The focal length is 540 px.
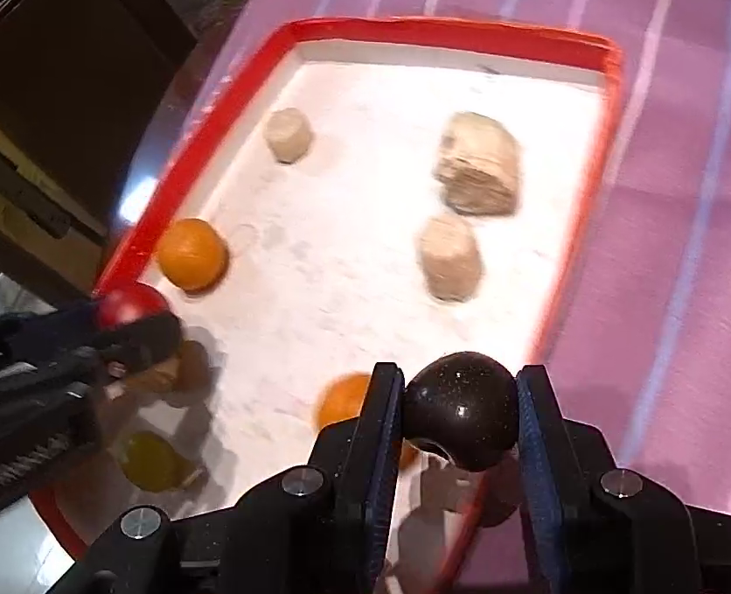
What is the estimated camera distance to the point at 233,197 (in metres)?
0.281

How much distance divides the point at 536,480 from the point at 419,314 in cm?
12.3

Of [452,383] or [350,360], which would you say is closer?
[452,383]

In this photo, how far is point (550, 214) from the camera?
203mm

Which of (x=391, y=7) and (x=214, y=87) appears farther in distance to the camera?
(x=214, y=87)

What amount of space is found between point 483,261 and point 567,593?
0.498ft

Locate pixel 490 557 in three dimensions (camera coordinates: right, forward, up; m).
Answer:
(0.037, 0.159, -0.087)

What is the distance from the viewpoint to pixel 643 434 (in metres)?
0.155

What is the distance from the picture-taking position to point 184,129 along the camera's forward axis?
34.2cm

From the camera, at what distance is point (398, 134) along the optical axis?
254mm

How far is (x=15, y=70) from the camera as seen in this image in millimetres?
849

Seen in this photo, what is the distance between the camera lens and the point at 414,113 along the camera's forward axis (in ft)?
0.840

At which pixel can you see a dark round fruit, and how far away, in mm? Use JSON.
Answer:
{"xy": [462, 407], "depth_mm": 109}

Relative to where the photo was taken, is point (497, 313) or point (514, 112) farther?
point (514, 112)

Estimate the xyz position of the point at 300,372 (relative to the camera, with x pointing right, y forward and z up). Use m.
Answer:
(-0.027, 0.216, -0.031)

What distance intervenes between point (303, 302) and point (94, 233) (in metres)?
1.178

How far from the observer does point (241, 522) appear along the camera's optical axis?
0.074m

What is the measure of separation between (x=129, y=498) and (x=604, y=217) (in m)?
0.243
